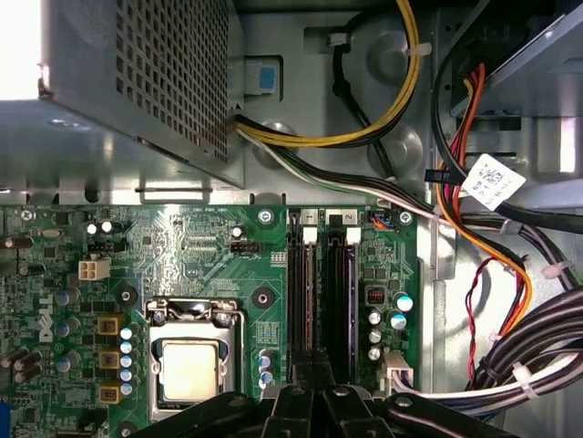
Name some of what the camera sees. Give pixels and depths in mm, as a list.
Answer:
- processor socket (189, 368): 188 mm
- green motherboard (182, 247): 194 mm

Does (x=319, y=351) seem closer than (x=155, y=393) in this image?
Yes

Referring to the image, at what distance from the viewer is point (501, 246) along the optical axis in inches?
6.45

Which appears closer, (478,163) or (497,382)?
(478,163)

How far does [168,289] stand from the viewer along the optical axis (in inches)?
7.63

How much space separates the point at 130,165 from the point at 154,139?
3.1 centimetres

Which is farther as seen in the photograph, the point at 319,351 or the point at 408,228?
the point at 408,228

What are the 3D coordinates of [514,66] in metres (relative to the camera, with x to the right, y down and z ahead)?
(0.082, -0.057, 0.130)

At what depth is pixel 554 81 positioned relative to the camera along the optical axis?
0.462 feet

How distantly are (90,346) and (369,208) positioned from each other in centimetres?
16.8

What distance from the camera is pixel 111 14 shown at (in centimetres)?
6.7

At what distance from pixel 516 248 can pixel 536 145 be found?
55mm

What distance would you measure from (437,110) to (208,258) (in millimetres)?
130

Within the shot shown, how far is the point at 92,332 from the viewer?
196 mm

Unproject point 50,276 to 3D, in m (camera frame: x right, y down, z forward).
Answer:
(-0.132, 0.029, 0.198)

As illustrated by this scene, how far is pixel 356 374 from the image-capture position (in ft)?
0.576

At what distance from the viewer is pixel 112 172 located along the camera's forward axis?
0.431ft

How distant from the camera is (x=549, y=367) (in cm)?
12.0
